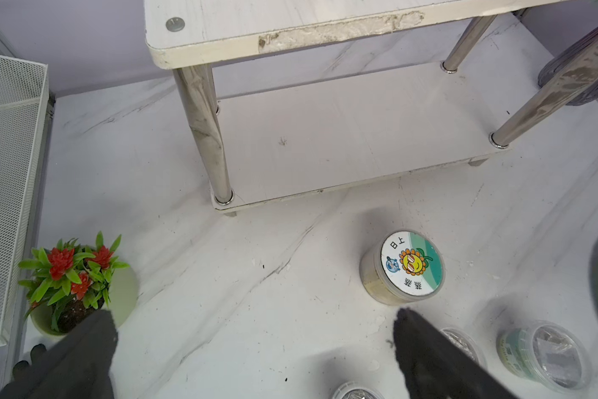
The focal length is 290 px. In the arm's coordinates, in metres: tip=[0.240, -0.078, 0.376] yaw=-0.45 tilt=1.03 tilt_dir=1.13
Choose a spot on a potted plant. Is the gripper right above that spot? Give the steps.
Potted plant: pixel (71, 283)
Going straight down, the gripper lands at: (262, 348)
Error right in the image ≈ -0.200 m
Error up in the image ≈ 0.051 m
Image right, in the arm's axes = (cos(yaw), sin(yaw)) = (cos(-0.45), sin(-0.45)) = (0.900, -0.435)
Image up, in the arm's axes = (-sin(yaw), cos(yaw)) = (0.435, 0.900)
Move = error right × image right + error up × image up = -0.200 × (0.900, -0.435) + 0.051 × (0.435, 0.900) = (-0.158, 0.133) m
New position = tip + move = (0.240, -0.078) + (-0.158, 0.133) = (0.082, 0.055) m
Distance to move = √((-0.158)² + 0.133²) = 0.207 m
Lined up (within 0.02 m)? 0.207 ≥ 0.02, so no
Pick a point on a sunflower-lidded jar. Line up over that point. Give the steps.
Sunflower-lidded jar: pixel (401, 266)
Going straight down, the gripper lands at: (262, 348)
Error right in the image ≈ 0.178 m
Error up in the image ≈ 0.082 m
Image right, in the arm's axes = (cos(yaw), sin(yaw)) = (cos(-0.45), sin(-0.45)) = (0.900, -0.435)
Image up, in the arm's axes = (-sin(yaw), cos(yaw)) = (0.435, 0.900)
Move = error right × image right + error up × image up = 0.178 × (0.900, -0.435) + 0.082 × (0.435, 0.900) = (0.196, -0.004) m
New position = tip + move = (0.240, -0.078) + (0.196, -0.004) = (0.436, -0.082) m
Distance to move = √(0.196² + (-0.004)²) = 0.196 m
Lined up before the move (within 0.02 m)? 0.196 ≥ 0.02, so no
